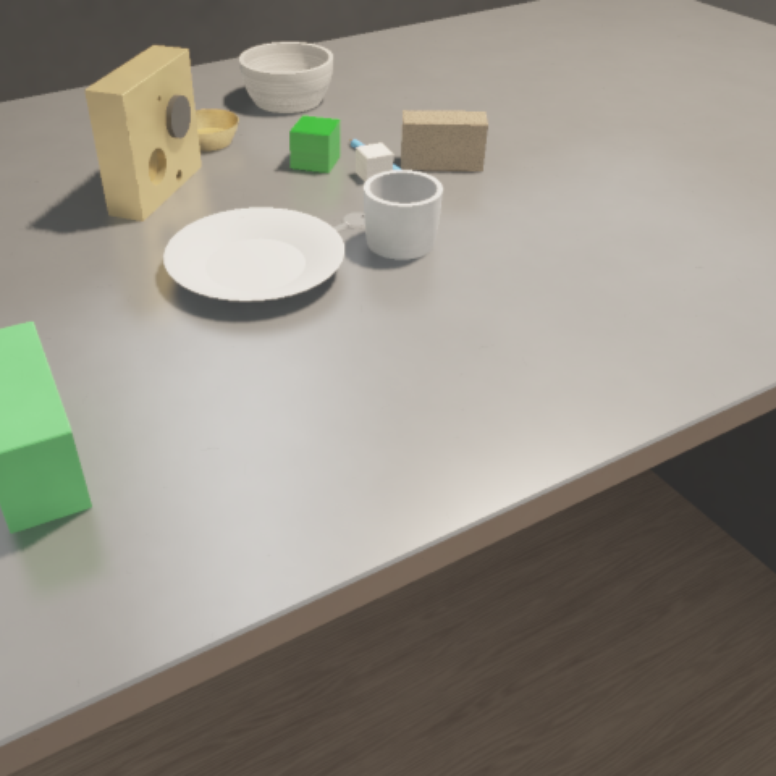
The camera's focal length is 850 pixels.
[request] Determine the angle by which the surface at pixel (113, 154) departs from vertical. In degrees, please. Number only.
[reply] 0
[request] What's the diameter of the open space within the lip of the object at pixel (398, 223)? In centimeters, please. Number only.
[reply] 6.0
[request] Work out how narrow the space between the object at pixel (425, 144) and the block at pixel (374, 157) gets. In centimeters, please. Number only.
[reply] 1.7
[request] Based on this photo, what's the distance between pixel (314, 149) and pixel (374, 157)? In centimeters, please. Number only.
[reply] 6.6
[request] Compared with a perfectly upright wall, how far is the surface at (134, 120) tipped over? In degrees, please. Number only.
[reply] 1
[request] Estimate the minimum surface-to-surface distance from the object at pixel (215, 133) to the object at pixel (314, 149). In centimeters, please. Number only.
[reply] 7.5
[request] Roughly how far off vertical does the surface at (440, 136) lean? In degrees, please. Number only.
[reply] 0
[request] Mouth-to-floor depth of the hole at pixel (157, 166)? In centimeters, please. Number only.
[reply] 0.9
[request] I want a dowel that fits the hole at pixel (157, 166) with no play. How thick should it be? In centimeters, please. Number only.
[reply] 3.5
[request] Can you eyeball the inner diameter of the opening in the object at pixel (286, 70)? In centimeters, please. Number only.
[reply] 10.2
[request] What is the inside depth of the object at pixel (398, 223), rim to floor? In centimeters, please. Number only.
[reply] 5.1
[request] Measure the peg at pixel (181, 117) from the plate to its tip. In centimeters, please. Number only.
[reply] 0.6
